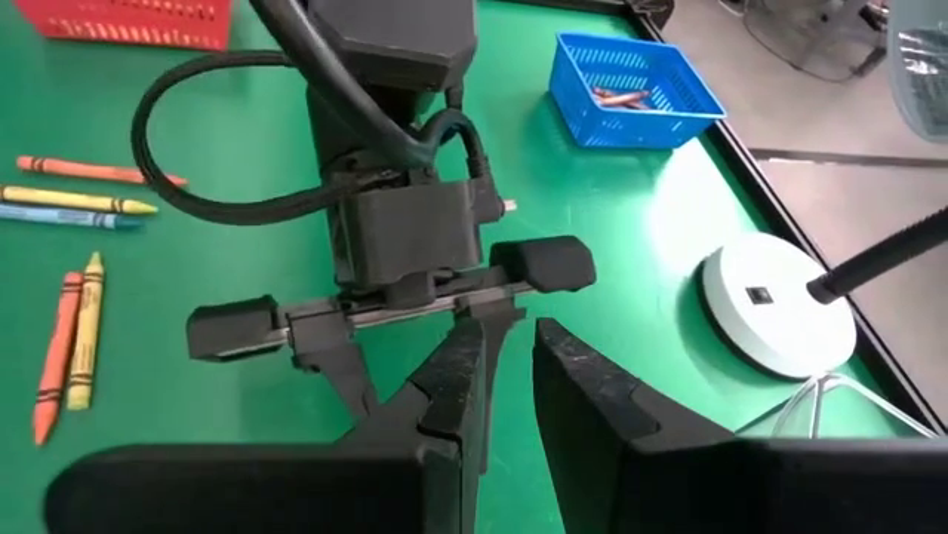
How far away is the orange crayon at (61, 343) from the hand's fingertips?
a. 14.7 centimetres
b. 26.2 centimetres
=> b
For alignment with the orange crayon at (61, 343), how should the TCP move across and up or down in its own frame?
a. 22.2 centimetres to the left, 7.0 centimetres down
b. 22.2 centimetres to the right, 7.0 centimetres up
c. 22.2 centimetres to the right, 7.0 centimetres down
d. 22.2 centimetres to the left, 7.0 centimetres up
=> a
